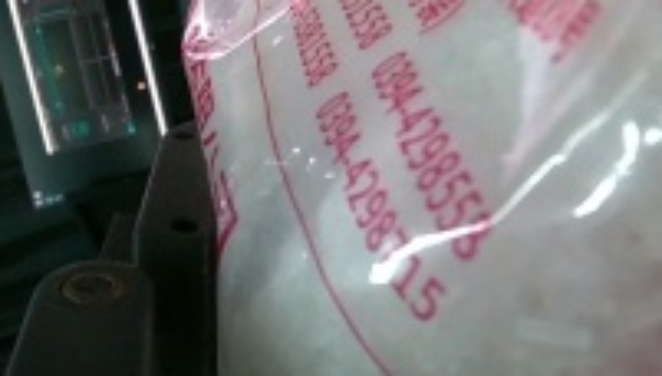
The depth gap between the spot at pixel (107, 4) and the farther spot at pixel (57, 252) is 0.54 m.
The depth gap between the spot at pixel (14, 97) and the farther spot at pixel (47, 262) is 0.51 m.
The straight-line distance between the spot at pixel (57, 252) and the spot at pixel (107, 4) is 0.87 m.
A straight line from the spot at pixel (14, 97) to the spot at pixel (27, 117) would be 0.05 m long.
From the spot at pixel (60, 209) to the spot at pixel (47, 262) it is 0.53 m.
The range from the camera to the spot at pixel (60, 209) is 1.66 m.
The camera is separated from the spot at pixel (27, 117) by 1.61 m.
